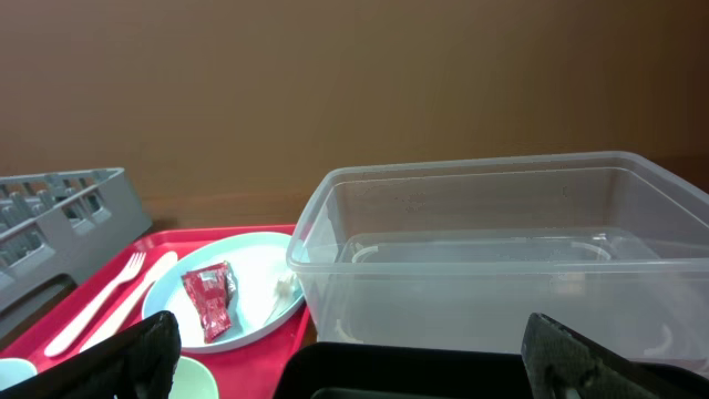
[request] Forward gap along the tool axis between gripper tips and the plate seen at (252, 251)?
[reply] ~31.2 cm
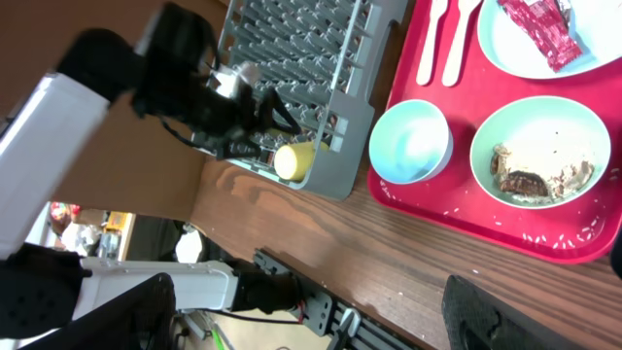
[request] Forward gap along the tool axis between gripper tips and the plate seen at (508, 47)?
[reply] ~35.9 cm
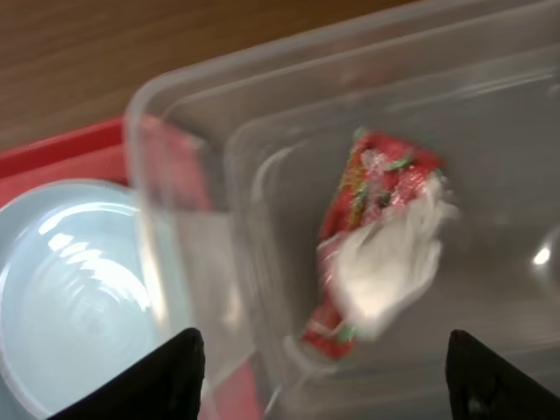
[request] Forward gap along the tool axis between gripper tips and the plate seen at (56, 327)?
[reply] ~12.6 cm
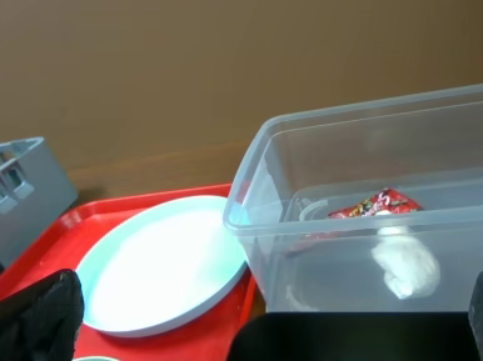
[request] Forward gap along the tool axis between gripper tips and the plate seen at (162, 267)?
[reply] ~23.9 cm
